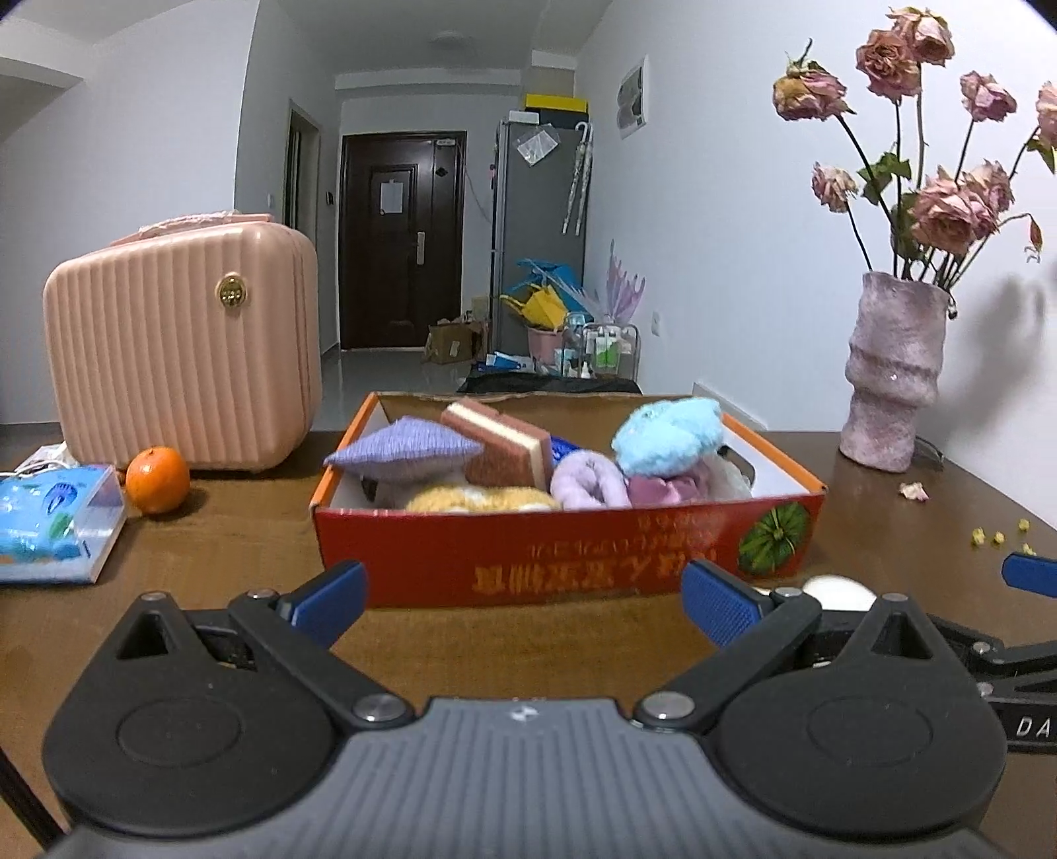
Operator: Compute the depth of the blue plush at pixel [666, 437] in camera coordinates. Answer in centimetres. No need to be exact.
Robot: about 34 cm
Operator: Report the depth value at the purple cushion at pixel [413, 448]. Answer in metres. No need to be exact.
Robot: about 0.30 m
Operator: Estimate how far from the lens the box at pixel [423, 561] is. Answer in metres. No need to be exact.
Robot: about 0.27 m
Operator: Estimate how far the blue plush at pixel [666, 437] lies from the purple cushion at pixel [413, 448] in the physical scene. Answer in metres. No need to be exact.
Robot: about 0.18 m
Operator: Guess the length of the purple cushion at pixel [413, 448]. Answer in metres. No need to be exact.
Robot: about 0.09 m
